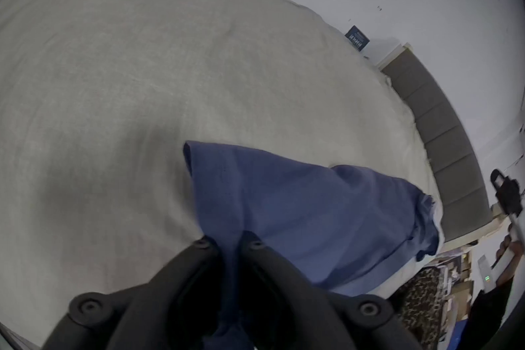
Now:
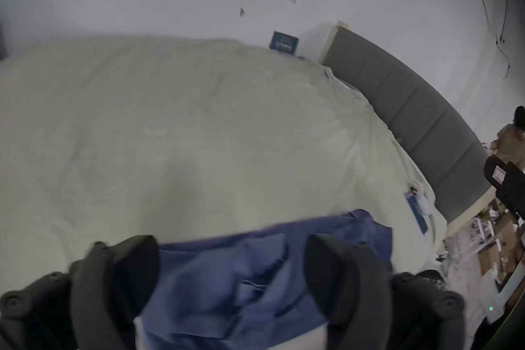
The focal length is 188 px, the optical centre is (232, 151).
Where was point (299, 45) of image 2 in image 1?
[367, 46]
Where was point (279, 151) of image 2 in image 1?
[378, 124]
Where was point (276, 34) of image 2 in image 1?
[354, 28]
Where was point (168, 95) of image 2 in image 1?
[300, 33]
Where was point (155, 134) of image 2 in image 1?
[306, 59]
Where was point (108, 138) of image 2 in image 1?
[265, 37]
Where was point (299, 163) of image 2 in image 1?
[387, 139]
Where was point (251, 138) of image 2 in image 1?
[363, 103]
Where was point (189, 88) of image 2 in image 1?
[312, 37]
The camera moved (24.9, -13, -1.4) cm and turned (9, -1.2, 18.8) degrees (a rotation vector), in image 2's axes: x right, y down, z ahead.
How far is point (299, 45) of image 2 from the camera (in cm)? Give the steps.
In image 1: (367, 46)
Lens distortion: too large to triangulate
Estimated depth: about 104.5 cm
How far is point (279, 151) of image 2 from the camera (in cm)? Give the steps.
In image 1: (378, 124)
Lens distortion: too large to triangulate
Estimated depth: about 41.2 cm
